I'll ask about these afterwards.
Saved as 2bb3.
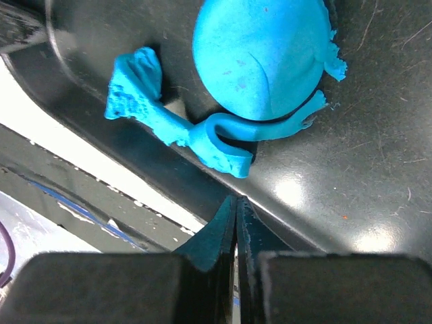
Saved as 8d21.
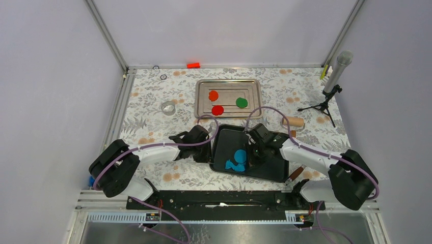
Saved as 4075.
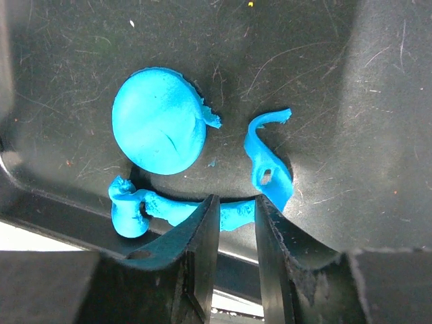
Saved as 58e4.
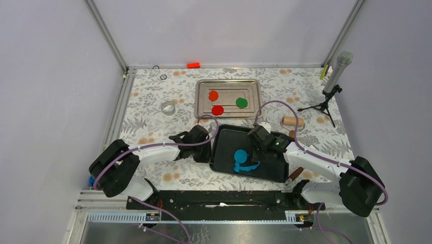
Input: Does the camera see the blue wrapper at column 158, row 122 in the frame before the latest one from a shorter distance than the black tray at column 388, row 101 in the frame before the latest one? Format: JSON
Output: {"result": false}
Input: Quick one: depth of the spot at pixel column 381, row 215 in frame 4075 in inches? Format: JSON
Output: {"result_in": 6.9}
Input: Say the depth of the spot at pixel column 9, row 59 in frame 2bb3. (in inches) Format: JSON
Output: {"result_in": 6.8}
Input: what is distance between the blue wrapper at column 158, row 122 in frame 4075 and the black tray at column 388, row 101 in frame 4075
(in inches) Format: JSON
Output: {"result_in": 5.1}
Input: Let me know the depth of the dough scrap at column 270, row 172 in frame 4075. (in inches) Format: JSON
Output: {"result_in": 6.9}
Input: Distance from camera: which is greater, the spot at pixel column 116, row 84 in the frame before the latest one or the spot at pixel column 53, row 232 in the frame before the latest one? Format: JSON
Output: {"result": "spot at pixel column 53, row 232 in the frame before the latest one"}
